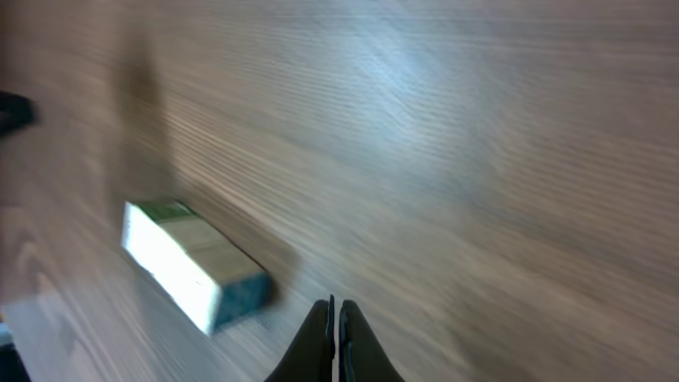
How distant is the surface at (x=80, y=141) from the surface at (x=296, y=40)?
[A] 19.0 cm
[B] 27.6 cm
=> B
Find out if the surface at (x=296, y=40) is farther than 30 cm from the camera
[A] No
[B] Yes
=> A
Compare the depth of the surface at (x=440, y=255) and the surface at (x=259, y=212); which is closer to the camera?
[A] the surface at (x=259, y=212)
[B] the surface at (x=440, y=255)
=> B
